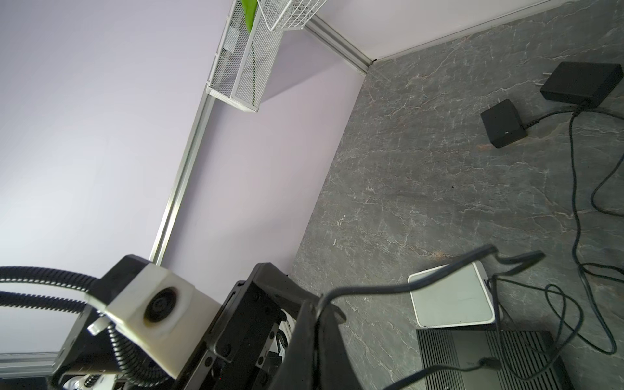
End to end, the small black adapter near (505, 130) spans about 2 inches.
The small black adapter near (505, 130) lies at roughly 11 inches from the camera.
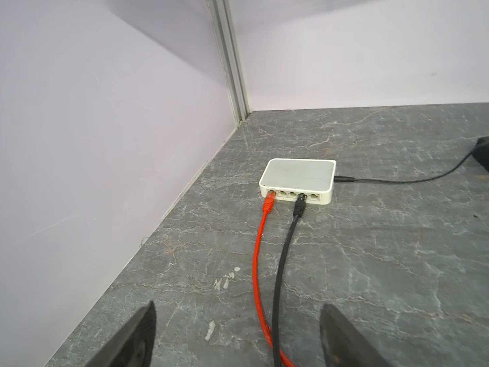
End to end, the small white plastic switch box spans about 4 inches.
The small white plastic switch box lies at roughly 13 inches from the camera.
